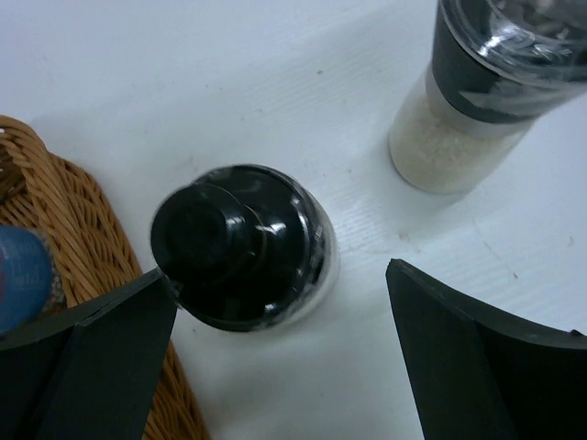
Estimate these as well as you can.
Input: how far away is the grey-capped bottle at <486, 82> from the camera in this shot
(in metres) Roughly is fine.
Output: 0.11m.
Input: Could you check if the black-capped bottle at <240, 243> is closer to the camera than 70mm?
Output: No.
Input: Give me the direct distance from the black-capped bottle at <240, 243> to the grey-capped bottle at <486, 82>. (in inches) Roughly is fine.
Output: 3in.
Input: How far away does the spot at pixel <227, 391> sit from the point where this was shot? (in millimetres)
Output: 218mm.
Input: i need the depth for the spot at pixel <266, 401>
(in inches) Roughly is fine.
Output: 8in.
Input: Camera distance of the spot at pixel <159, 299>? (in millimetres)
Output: 125mm.
